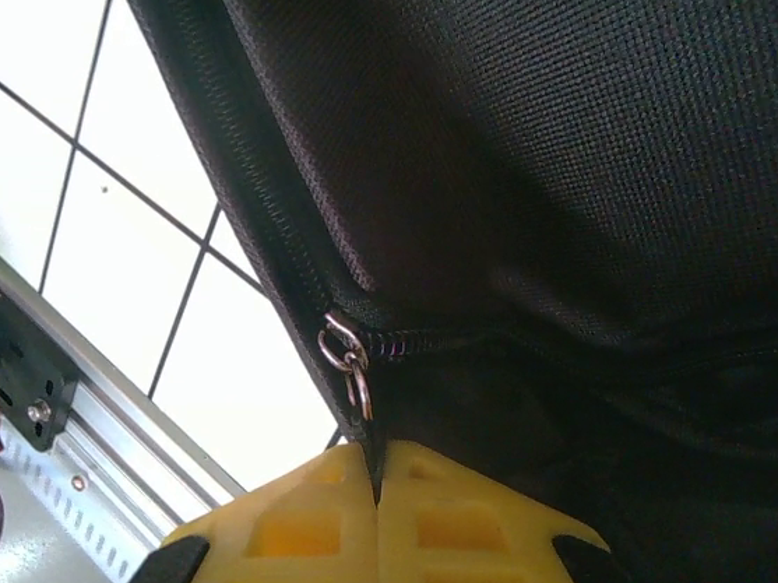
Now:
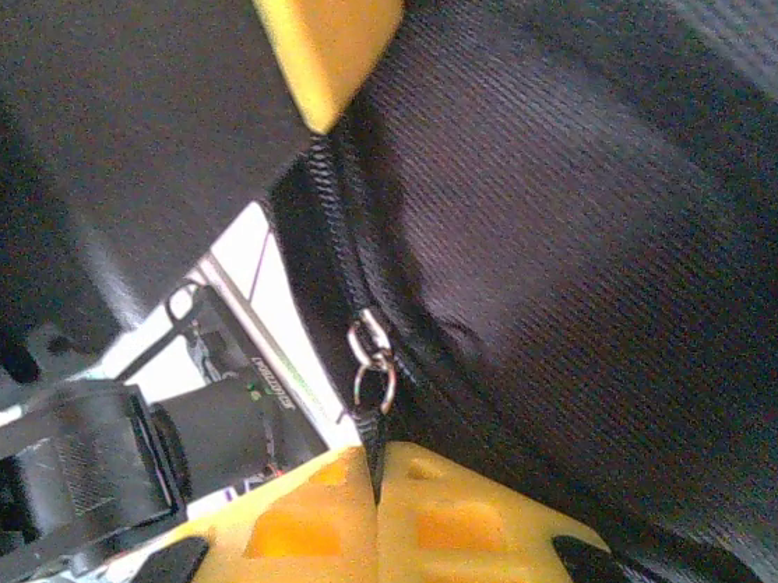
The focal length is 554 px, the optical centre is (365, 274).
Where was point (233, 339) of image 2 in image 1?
out of view
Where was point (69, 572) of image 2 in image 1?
out of view
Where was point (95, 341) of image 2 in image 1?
out of view
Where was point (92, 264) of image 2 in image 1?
out of view
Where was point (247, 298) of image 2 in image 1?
out of view
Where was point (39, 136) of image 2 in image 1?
out of view
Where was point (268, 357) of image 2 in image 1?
out of view
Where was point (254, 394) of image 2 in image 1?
out of view
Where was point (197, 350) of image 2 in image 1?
out of view
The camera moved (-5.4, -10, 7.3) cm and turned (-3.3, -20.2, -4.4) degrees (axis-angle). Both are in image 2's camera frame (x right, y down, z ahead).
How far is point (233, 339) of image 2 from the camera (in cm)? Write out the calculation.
Same point in image 1: out of view, so can't triangulate
Estimated depth ≈ 36.3 cm
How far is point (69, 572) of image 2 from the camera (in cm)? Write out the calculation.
Same point in image 1: out of view, so can't triangulate
Estimated depth ≈ 24.7 cm
